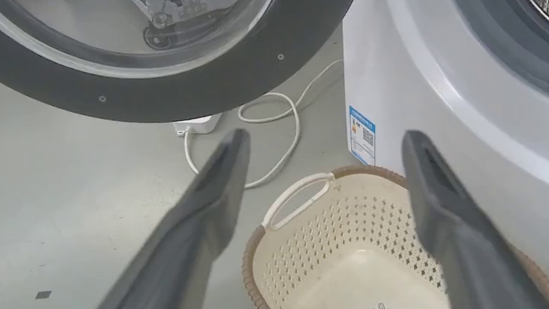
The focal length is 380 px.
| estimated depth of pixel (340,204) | 53.7 cm |
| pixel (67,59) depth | 40.7 cm |
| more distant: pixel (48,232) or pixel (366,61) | pixel (48,232) |
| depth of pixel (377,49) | 48.8 cm |
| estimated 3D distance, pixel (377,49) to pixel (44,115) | 93.1 cm |
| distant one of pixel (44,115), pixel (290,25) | pixel (44,115) |
